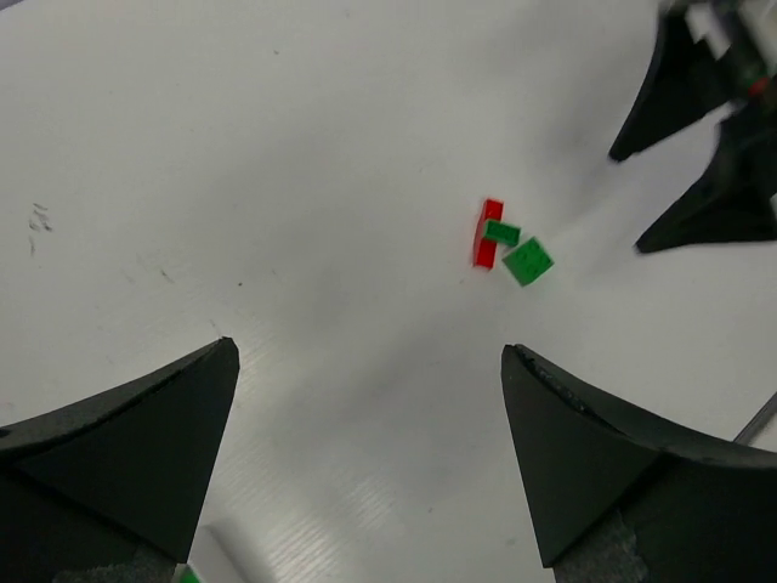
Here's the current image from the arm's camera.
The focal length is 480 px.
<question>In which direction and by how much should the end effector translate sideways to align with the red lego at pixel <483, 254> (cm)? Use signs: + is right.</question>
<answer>8.8</answer>
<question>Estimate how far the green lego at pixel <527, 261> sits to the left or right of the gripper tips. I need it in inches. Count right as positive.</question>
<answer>5.1</answer>
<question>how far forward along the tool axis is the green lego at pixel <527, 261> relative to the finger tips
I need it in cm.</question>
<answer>21.3</answer>
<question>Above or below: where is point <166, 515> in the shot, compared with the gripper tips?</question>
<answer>below</answer>
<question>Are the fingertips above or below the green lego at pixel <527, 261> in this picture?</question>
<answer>below</answer>
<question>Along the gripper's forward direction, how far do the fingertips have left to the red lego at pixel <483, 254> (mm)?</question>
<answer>212</answer>
